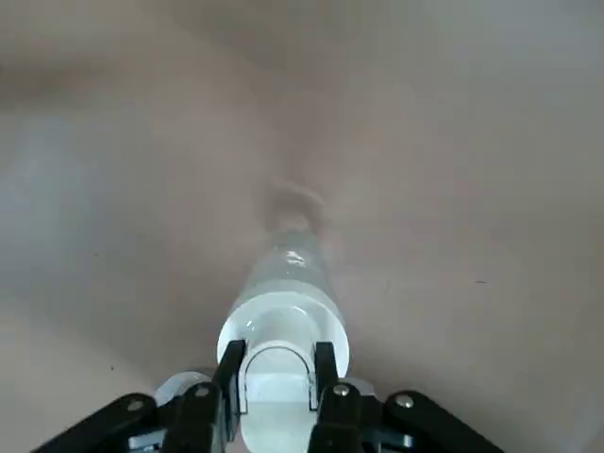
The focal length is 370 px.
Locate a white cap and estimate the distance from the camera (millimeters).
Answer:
(281, 352), 136 millimeters

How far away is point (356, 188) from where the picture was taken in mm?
388

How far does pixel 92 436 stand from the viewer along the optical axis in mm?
90

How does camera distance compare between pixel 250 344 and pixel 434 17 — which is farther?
pixel 434 17

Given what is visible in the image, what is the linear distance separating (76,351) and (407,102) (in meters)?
0.472

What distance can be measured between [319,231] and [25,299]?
352 mm

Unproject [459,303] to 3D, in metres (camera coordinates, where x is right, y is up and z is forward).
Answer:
(0.175, -0.084, 0.408)

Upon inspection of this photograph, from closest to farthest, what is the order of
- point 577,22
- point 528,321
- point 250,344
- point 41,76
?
point 250,344 < point 577,22 < point 41,76 < point 528,321

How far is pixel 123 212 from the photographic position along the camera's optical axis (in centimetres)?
40.1

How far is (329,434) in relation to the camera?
0.081 meters

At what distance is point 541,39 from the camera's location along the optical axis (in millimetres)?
356

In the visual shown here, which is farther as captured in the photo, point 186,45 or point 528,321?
point 528,321

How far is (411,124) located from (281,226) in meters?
0.172

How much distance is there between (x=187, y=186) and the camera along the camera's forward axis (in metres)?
0.393

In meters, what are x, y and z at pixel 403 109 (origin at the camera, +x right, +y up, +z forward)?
(0.102, 0.121, 0.372)

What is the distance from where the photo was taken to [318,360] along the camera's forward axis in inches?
5.13

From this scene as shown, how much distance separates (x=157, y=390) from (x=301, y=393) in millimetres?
379

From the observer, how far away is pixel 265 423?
13.4 cm
